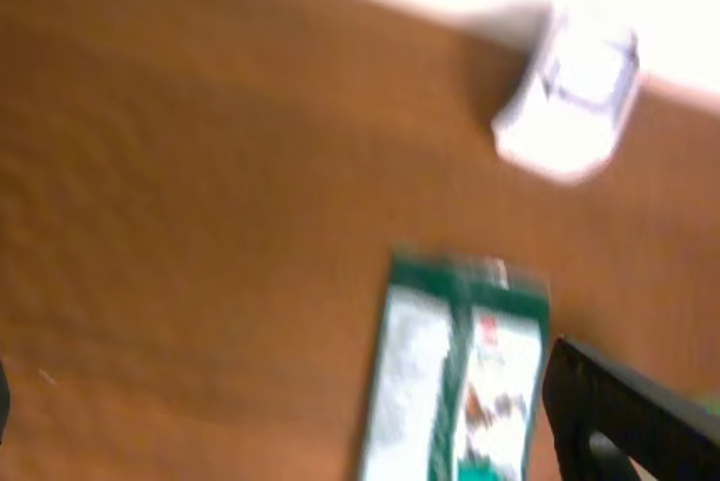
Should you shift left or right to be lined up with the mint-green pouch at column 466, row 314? right
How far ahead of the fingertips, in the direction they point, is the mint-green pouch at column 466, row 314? 291 millimeters
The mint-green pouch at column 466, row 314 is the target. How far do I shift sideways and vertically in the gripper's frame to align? right by 157 millimeters, down by 231 millimeters
